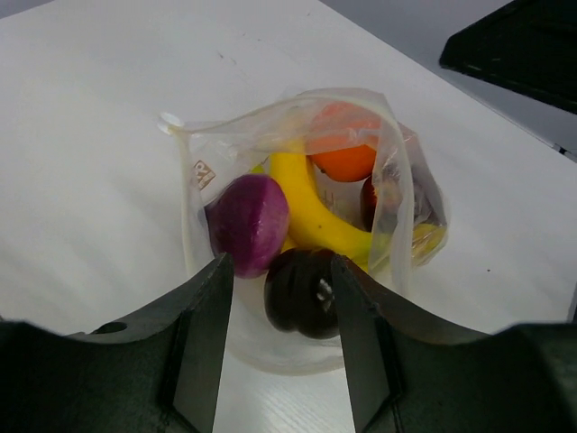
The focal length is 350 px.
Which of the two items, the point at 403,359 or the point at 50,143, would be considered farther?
the point at 50,143

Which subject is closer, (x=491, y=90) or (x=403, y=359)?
(x=403, y=359)

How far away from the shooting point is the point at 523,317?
34.8cm

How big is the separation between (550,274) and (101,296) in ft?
1.474

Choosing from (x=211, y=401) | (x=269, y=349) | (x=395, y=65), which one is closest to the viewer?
(x=211, y=401)

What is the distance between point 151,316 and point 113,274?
0.240 meters

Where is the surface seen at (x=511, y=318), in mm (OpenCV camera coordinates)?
(220, 98, 345)

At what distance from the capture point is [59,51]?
40.2 centimetres

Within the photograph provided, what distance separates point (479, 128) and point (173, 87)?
0.405 meters

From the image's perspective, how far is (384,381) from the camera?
74 millimetres

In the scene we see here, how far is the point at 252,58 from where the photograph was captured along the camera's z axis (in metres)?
0.462

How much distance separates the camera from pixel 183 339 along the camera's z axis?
3.04 inches

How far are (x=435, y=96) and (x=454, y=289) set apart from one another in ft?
0.956

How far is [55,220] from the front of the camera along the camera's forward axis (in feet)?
1.001

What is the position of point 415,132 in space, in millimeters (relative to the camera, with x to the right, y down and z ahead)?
(162, -113, 453)

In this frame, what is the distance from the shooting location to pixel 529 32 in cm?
13.9

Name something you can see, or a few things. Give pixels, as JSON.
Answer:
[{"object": "bag", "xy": [388, 188]}, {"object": "orange", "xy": [347, 155]}]

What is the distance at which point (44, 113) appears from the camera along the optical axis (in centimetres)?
35.7
